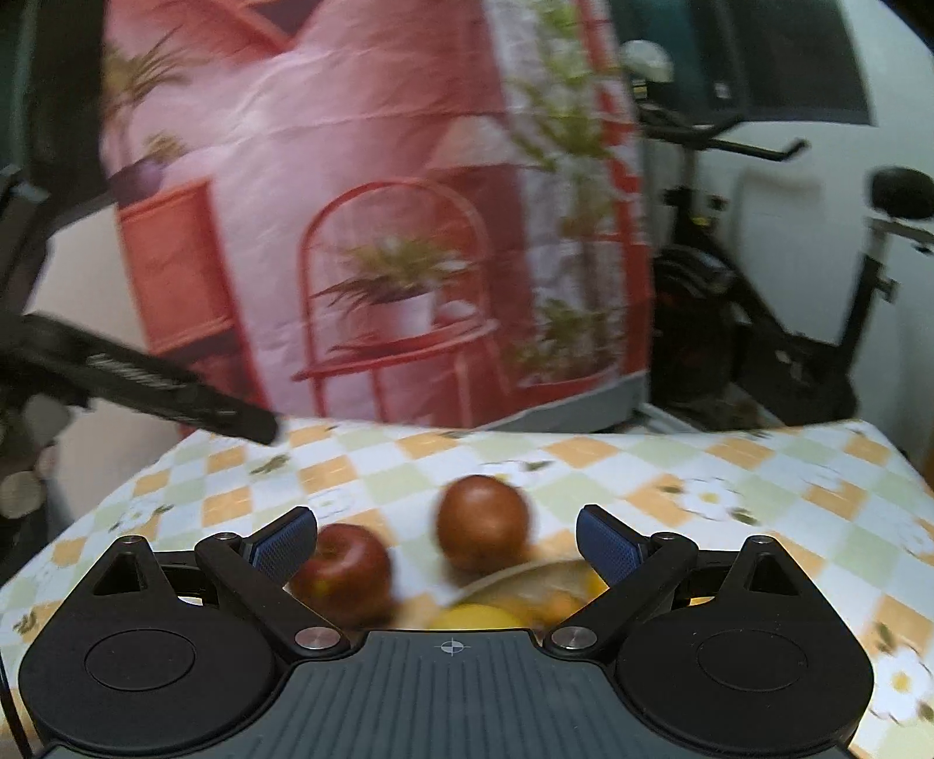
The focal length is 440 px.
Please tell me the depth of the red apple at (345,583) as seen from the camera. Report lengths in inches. 8.6
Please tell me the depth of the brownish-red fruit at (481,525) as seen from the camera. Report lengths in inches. 9.9
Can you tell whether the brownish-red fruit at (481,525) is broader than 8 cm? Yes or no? no
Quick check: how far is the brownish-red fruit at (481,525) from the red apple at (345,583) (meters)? 0.087
